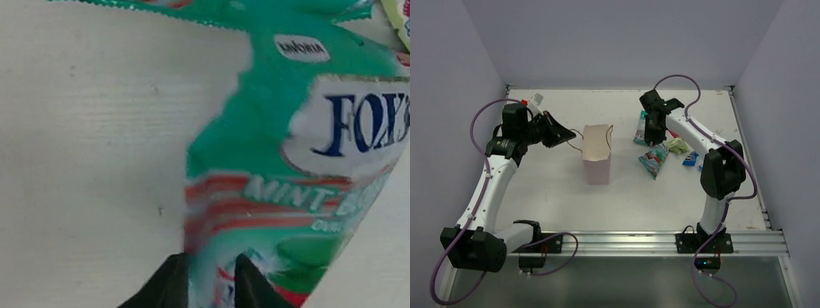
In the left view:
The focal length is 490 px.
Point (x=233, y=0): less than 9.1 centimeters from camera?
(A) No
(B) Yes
(A)

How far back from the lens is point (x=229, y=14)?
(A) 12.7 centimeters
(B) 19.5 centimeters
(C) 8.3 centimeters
(B)

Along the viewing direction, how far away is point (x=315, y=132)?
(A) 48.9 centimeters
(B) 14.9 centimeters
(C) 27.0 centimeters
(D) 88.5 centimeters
(B)

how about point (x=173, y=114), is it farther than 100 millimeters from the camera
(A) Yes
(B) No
(A)

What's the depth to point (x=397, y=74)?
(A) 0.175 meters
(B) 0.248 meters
(A)

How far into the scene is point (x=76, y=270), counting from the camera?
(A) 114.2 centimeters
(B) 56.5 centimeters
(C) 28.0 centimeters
(C)

